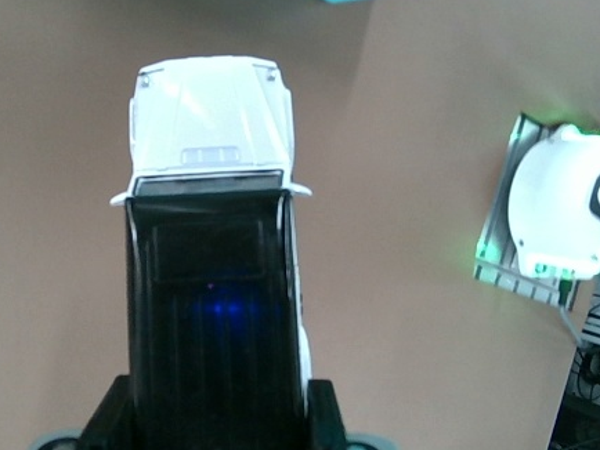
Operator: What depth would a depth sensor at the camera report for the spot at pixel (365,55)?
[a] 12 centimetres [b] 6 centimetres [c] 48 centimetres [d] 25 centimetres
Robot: c
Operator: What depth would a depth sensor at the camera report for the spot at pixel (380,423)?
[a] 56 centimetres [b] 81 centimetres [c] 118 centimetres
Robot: a
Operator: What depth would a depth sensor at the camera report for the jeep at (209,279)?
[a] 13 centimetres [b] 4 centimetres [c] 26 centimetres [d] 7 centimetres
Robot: a
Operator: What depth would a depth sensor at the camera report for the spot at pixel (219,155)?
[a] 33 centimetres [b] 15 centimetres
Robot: b
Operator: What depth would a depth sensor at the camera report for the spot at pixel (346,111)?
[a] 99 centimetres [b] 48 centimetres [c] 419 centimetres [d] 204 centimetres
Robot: b
